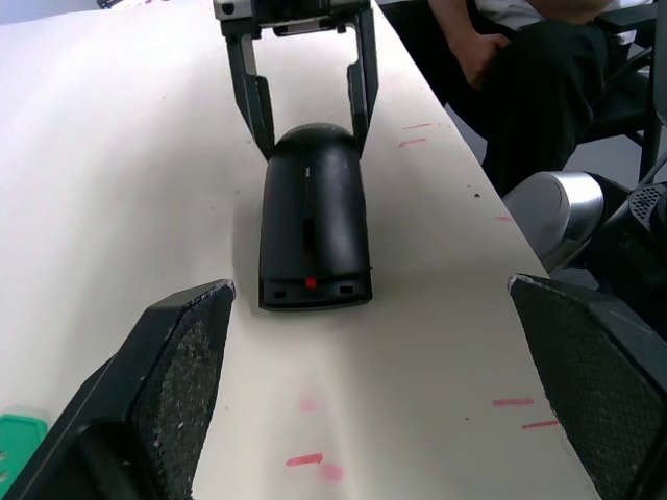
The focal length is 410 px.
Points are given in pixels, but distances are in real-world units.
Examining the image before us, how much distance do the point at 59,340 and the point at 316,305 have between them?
14.9cm

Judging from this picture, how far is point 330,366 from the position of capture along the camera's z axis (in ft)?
0.64

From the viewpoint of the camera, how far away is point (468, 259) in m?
0.23

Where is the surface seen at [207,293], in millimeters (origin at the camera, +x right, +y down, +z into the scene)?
(-26, 9, 85)

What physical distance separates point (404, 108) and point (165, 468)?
33.5cm

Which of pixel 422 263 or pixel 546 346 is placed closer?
pixel 546 346

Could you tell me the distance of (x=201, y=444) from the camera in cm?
7.8

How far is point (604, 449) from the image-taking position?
0.07 m

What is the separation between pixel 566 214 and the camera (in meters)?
0.39

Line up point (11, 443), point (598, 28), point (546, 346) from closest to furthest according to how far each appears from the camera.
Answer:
point (546, 346), point (11, 443), point (598, 28)

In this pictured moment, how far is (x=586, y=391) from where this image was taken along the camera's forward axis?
0.07m

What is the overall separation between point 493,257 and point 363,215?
0.08 meters

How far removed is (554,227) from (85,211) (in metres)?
0.42

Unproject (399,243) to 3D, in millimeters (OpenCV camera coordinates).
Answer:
(39, -4, 243)

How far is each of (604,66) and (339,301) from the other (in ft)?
3.28

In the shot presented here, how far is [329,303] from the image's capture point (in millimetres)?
202

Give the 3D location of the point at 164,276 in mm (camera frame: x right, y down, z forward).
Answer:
(-103, 16, 248)

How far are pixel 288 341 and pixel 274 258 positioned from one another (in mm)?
42

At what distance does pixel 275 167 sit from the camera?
9.19 inches

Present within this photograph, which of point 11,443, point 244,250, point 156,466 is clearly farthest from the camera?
point 244,250

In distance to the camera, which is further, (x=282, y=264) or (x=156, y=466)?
(x=282, y=264)

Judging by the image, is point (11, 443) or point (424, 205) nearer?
point (11, 443)

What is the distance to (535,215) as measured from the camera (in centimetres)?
44.4
